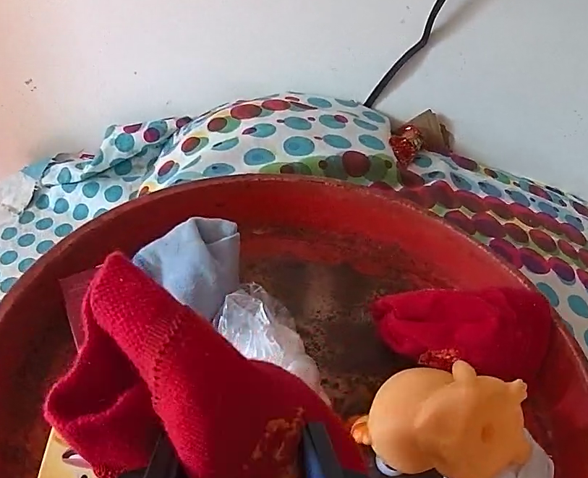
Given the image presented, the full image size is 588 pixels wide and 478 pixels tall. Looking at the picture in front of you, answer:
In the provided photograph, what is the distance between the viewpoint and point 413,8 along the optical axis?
0.372 metres

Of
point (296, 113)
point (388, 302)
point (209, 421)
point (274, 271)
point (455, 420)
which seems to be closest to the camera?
point (209, 421)

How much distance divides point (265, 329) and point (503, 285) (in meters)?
0.159

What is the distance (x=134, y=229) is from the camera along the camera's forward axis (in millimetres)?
251

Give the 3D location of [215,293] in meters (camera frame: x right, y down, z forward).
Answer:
(-0.038, 0.026, 0.211)

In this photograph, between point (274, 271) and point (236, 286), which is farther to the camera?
point (274, 271)

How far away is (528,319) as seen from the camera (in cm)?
21.0

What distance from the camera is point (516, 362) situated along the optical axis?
20.0 cm

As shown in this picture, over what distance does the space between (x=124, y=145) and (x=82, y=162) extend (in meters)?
0.077

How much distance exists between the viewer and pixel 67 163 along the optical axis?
519 mm

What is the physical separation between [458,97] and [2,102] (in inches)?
23.67

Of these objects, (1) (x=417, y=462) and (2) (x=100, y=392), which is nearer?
(2) (x=100, y=392)

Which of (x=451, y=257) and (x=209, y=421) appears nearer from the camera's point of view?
(x=209, y=421)

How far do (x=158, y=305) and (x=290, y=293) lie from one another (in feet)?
0.554

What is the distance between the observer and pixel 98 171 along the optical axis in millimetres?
504

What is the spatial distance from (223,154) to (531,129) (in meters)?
0.314

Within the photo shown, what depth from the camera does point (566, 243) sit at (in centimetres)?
36.4

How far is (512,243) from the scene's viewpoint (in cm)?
34.3

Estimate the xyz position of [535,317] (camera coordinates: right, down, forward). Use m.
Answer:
(0.133, 0.037, 0.215)

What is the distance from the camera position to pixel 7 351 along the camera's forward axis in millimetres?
176

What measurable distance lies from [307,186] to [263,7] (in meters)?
0.232

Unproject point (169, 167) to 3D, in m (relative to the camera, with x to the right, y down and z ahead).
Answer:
(-0.107, -0.065, 0.376)

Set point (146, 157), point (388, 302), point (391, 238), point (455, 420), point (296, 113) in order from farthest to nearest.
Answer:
point (146, 157)
point (296, 113)
point (391, 238)
point (388, 302)
point (455, 420)
